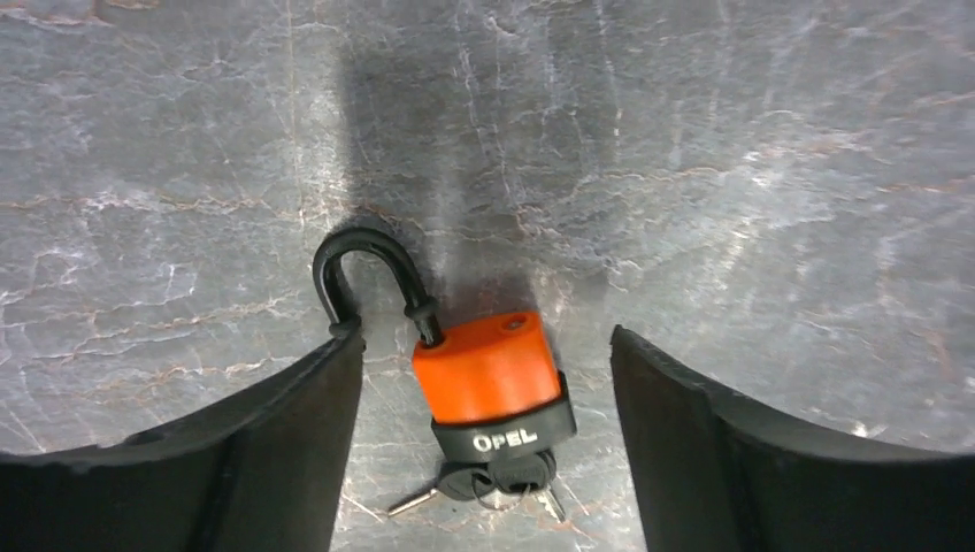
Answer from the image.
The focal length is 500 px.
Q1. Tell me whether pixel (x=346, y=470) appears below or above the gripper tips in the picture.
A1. below

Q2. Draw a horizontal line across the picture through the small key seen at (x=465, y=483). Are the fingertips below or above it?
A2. above

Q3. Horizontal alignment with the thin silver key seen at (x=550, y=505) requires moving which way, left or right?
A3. right

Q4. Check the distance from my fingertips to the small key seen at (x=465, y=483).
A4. 7.7 cm

